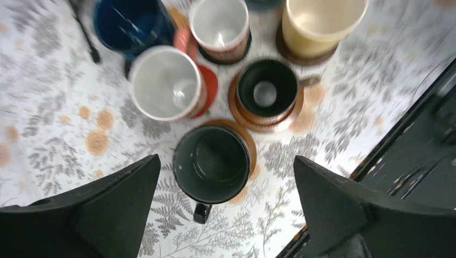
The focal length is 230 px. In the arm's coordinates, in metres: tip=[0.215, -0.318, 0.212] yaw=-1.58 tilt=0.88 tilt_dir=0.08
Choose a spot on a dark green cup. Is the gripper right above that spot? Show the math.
Dark green cup: at (212, 164)
Spot straight below the gripper: (240, 144)
Error right in the picture ≈ -0.041 m
Error up in the picture ≈ -0.029 m
Picture right, in the arm's axes = (cos(yaw), sin(yaw)) = (cos(-1.58), sin(-1.58)) = (-0.009, -1.000)
Picture up, in the arm's axes = (-sin(yaw), cos(yaw)) = (1.000, -0.009)
Move = error right × picture right + error up × picture up = -0.041 × (-0.009, -1.000) + (-0.029) × (1.000, -0.009) = (-0.029, 0.041) m
Target = tip + move = (0.215, -0.318) + (-0.029, 0.041) = (0.186, -0.277) m
Length of the move = √((-0.029)² + 0.041²) = 0.050 m
Lined up (within 0.02 m)? 0.050 ≥ 0.02, so no
